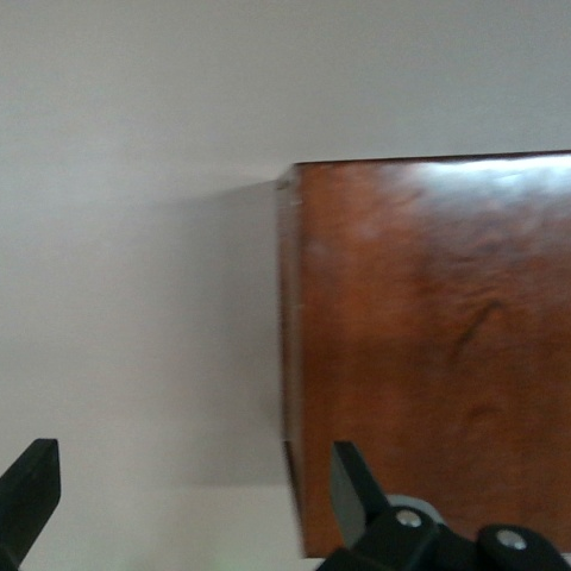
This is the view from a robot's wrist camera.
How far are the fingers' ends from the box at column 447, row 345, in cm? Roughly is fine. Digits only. 29
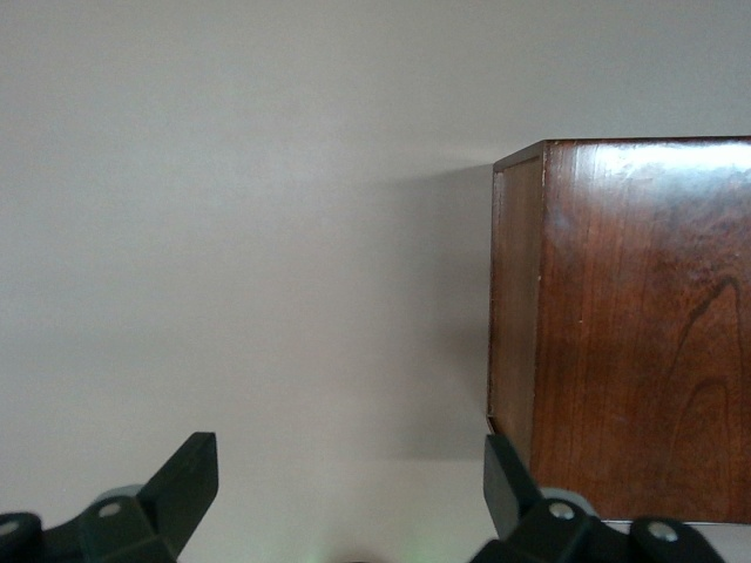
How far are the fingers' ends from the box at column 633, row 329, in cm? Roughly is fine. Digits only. 32
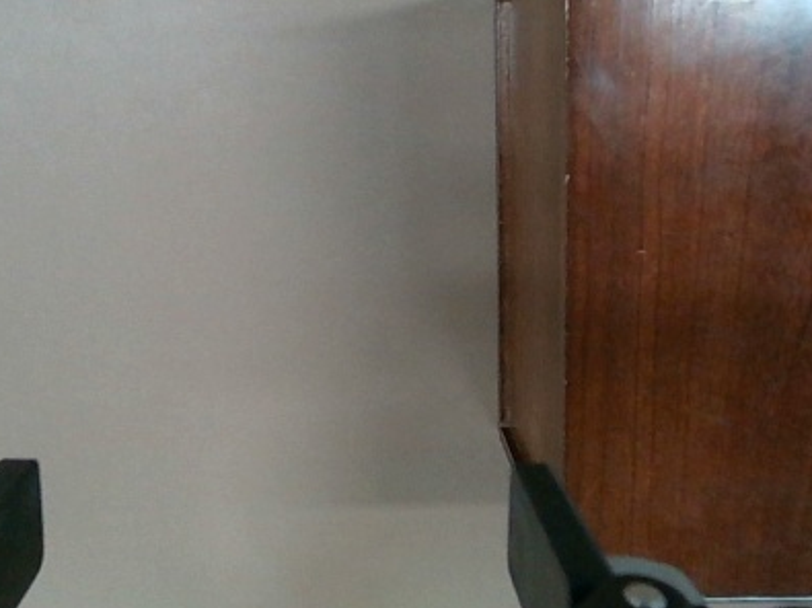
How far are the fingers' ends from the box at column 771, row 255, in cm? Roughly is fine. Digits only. 33
